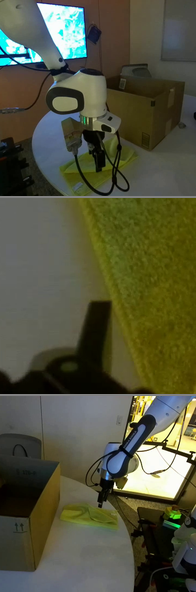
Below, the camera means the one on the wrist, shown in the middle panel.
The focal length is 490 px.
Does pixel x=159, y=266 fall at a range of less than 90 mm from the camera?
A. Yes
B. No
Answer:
B. No
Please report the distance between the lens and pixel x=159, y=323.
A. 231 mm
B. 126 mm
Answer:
A. 231 mm
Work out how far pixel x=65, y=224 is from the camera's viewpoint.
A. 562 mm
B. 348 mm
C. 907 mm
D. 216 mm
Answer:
D. 216 mm
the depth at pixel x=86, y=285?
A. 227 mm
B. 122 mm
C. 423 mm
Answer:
A. 227 mm
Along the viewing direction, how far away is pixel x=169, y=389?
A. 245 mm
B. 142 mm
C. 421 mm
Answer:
A. 245 mm
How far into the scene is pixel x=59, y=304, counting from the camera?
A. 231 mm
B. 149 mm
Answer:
A. 231 mm
